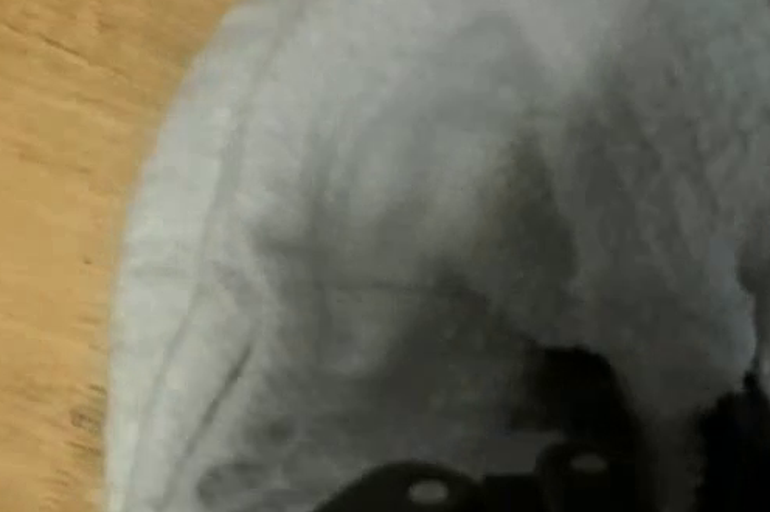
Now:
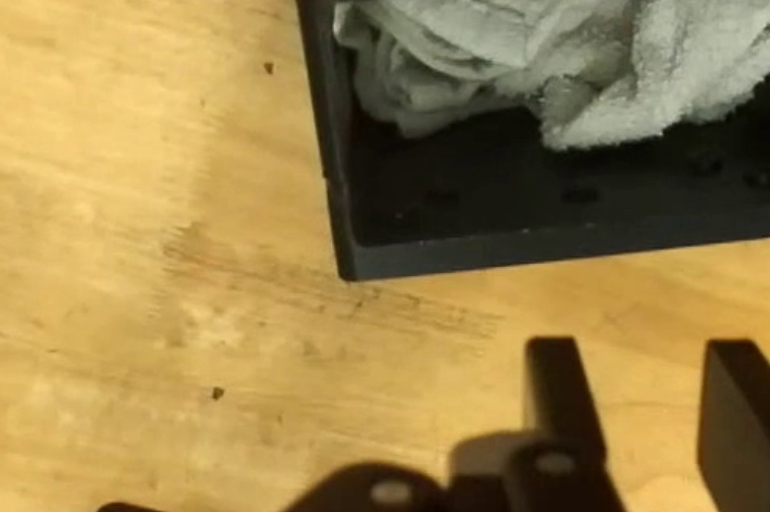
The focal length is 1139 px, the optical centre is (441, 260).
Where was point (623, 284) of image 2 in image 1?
out of view
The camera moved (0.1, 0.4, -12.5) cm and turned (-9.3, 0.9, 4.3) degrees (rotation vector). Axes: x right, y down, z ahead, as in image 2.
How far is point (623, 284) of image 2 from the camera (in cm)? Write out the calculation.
Match in image 1: out of view, so can't triangulate
Estimated depth ≈ 46.5 cm
